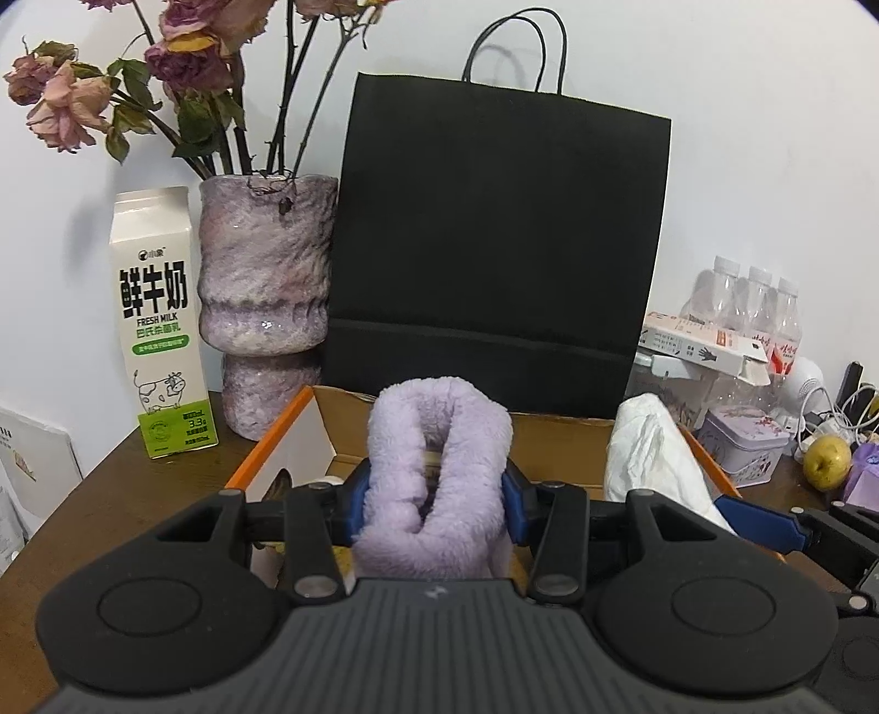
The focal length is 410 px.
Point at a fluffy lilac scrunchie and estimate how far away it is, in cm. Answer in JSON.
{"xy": [462, 539], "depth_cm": 9.9}
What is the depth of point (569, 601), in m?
0.056
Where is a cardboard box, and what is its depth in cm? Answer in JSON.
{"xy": [721, 350], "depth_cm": 29.0}
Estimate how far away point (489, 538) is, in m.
0.104
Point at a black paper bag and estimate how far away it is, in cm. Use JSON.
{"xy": [495, 236], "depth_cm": 29.2}
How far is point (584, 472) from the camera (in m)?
0.336
